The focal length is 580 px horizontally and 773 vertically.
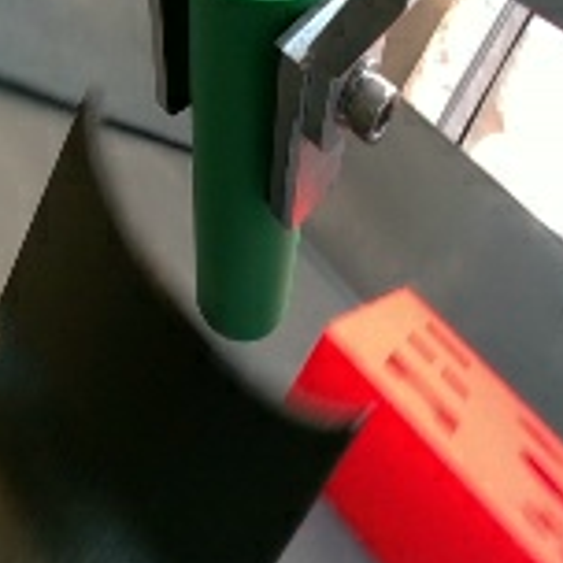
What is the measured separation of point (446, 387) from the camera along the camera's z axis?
1.145 ft

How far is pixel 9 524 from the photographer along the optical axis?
146 millimetres

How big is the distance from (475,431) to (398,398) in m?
0.071

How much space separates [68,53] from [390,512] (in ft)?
1.042

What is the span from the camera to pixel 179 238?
0.383 meters

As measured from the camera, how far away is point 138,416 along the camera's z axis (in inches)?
6.93

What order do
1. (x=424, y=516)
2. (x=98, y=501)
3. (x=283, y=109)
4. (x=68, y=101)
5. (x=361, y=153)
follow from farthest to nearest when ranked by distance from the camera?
(x=361, y=153)
(x=68, y=101)
(x=424, y=516)
(x=98, y=501)
(x=283, y=109)

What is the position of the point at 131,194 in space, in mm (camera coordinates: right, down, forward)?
(-101, -44, 379)

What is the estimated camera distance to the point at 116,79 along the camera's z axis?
45.2 cm

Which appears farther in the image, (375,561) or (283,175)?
(375,561)

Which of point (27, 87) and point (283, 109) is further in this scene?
point (27, 87)

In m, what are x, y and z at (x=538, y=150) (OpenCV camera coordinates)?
(0.262, -0.102, 0.620)

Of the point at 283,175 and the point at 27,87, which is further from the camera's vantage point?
the point at 27,87

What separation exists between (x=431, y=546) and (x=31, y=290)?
7.41 inches

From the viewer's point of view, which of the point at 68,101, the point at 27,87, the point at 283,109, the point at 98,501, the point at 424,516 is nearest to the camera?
the point at 283,109

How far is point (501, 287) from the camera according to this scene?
1.800ft

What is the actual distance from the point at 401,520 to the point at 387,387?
44 millimetres

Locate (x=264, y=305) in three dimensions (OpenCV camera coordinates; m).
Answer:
(-0.005, 0.005, 0.177)

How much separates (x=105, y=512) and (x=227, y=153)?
0.297 feet

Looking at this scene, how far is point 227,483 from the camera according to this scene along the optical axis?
0.538 ft

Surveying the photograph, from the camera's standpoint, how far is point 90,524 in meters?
0.164

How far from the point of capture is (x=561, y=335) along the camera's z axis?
53.0 cm

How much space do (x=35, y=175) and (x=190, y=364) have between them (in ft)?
0.602
